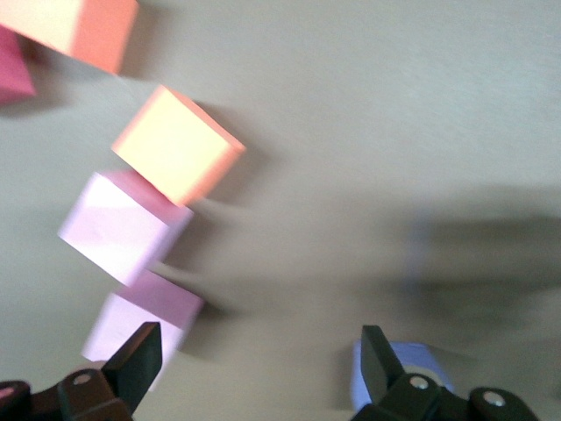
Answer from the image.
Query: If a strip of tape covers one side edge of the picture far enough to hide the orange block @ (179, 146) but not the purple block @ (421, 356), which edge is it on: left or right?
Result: left
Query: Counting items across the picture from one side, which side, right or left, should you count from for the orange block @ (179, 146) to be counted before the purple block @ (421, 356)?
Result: left
